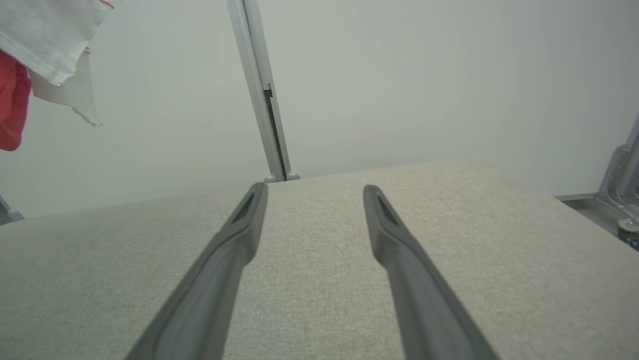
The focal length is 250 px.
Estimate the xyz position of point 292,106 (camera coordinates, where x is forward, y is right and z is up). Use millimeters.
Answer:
(638, -70, 187)

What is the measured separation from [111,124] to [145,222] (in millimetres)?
477

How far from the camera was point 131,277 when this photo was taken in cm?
26.4

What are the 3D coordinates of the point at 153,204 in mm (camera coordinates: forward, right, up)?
(433, -300, -47)

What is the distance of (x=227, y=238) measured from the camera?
75mm

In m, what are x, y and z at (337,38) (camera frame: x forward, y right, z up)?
(0.560, 0.044, 0.324)

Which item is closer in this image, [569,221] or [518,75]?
[569,221]

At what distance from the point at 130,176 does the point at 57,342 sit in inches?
25.69

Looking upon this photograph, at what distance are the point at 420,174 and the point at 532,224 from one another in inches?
6.35

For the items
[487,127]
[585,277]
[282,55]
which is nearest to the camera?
[585,277]

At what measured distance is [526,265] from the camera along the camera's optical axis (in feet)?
0.717

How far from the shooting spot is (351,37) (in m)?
0.558

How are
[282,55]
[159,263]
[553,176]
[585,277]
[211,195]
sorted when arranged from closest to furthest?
[585,277] < [159,263] < [211,195] < [282,55] < [553,176]

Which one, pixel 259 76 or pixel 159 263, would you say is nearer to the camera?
pixel 159 263

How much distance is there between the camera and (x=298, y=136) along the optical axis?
677 millimetres

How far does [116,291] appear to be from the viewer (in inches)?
9.73

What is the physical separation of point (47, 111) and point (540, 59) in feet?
4.281

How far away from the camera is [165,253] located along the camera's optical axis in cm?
29.2

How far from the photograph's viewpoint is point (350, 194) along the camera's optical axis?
36.0 centimetres

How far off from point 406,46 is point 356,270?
545mm

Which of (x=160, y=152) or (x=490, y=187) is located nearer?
(x=490, y=187)

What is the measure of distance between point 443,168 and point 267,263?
12.66 inches

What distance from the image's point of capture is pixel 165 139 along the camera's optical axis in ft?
2.228
